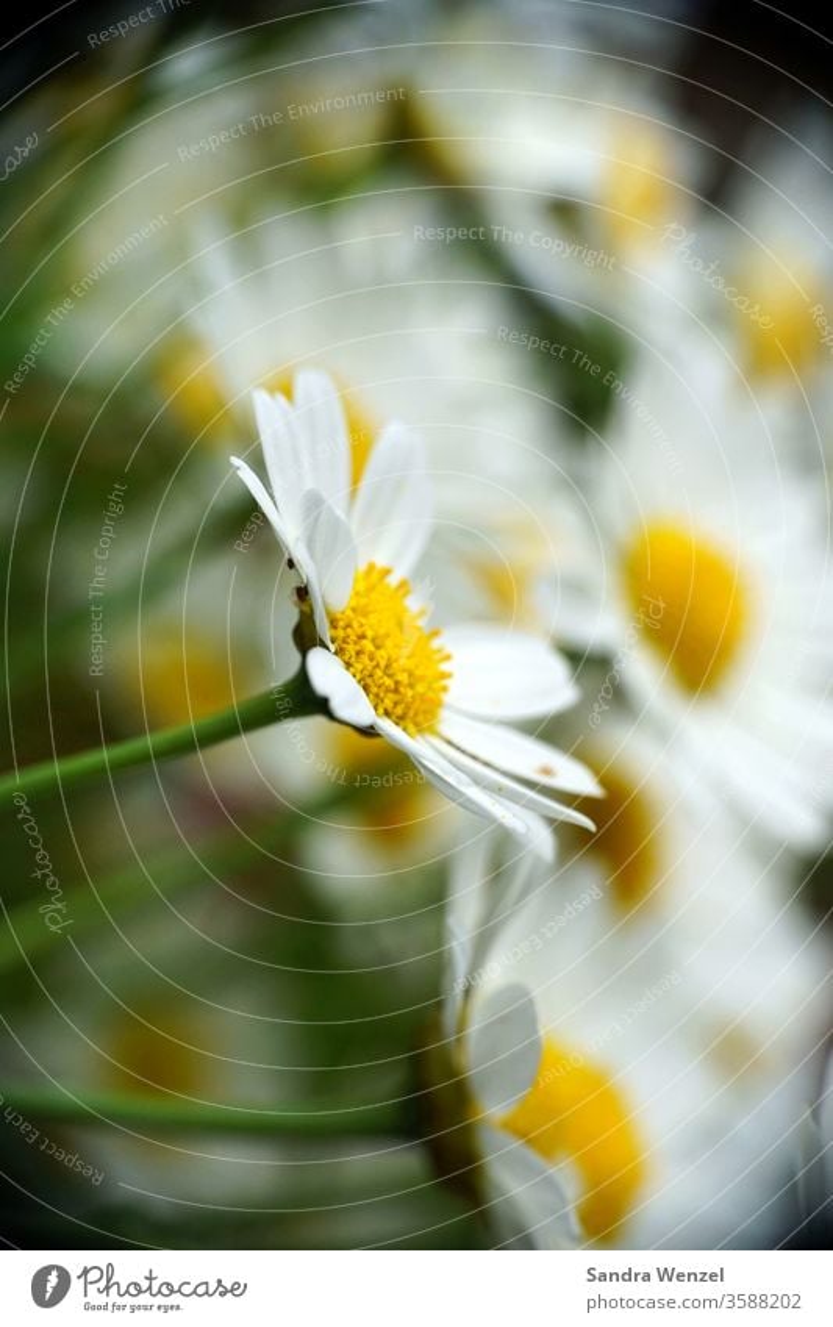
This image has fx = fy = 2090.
Jaw opening for the white blurred petal @ (393, 502)? Answer in m. Just the number.
Answer: 0.006
Work out how long the white daisy flower @ (393, 629) is. Answer in m. Just the number.
Answer: 0.039
Okay, and how long is the yellow pollen disc @ (583, 1135)? Answer in m. Just the number.
Answer: 0.016
